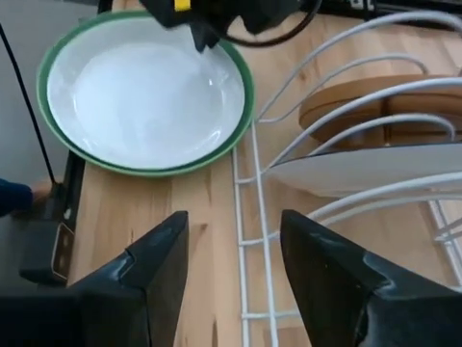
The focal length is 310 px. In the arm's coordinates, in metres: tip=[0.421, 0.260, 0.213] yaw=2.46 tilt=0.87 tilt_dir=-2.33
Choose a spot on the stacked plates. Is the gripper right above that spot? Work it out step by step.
Stacked plates: at (152, 96)
Spot straight below the gripper: (196, 302)
Offset right in the image ≈ -0.063 m
Offset up in the image ≈ 0.240 m
Image right, in the arm's axes = (cos(yaw), sin(yaw)) = (cos(2.46), sin(2.46)) = (-0.777, 0.630)
Image up, in the arm's axes = (-sin(yaw), cos(yaw)) = (-0.630, -0.777)
Move = offset right · image right + offset up · image up = -0.063 · (-0.777, 0.630) + 0.240 · (-0.630, -0.777) = (-0.102, -0.226) m
New position = tip + move = (0.421, 0.260) + (-0.102, -0.226) = (0.319, 0.034) m
Length of the move = √((-0.102)² + (-0.226)²) = 0.248 m
Lined up (within 0.02 m)? 0.248 ≥ 0.02, so no
